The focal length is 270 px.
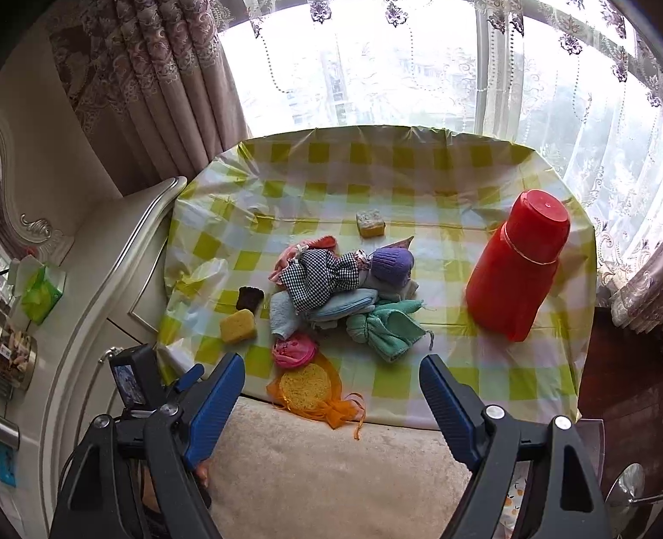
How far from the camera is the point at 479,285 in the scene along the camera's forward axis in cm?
36.9

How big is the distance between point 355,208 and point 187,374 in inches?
19.80

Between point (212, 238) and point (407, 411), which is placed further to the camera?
point (212, 238)

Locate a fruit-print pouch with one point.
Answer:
(514, 497)

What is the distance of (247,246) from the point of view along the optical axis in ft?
1.976

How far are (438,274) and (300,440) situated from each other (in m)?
0.373

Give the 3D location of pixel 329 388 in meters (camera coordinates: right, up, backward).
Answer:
(-0.002, -0.170, -0.355)

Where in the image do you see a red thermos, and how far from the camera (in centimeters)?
(519, 263), 28.2 centimeters

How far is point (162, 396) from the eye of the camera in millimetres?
201

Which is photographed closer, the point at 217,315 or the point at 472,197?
the point at 217,315

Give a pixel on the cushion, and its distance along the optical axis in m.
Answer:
(336,482), 0.232 m

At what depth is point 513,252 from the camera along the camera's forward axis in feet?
0.941

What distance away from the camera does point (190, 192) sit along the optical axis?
1.712 ft

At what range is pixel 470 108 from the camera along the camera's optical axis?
23.15 inches

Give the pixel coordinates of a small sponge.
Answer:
[370,222]

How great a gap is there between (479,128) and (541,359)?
645mm

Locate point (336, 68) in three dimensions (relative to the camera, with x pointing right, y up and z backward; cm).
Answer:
(1.2, 53.8, -55.8)

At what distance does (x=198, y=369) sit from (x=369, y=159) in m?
0.593

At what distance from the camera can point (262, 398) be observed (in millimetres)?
381

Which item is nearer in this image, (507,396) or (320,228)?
(507,396)

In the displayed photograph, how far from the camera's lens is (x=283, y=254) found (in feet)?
1.632
